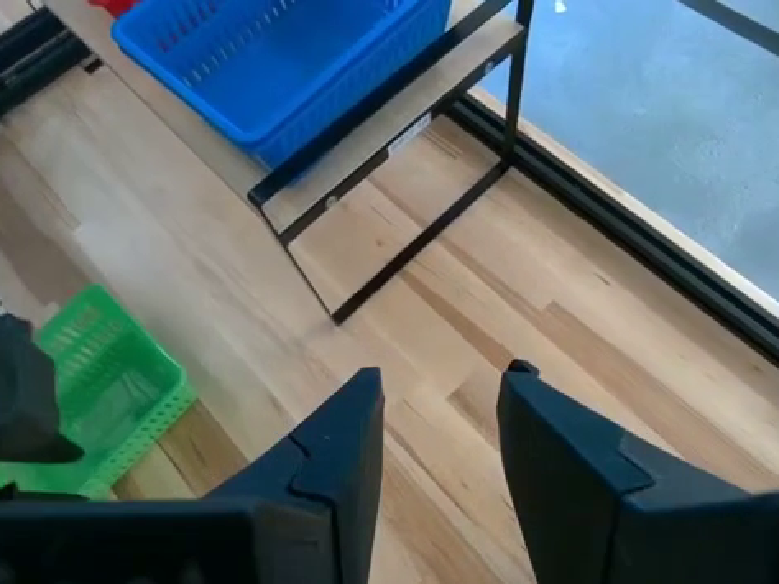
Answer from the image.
Input: Is the green basket at [125, 393] within 570 mm of the gripper fingertips along a straight line?
Output: Yes.
Input: Toward which side of the frame must the blue basket at [271, 64] be moved to get to the green basket at [125, 393]? Say left or right.
Output: left
Input: Ignoring left and right, is the green basket at [125, 393] up or down from the blue basket at [271, 64] in the picture?
Output: down
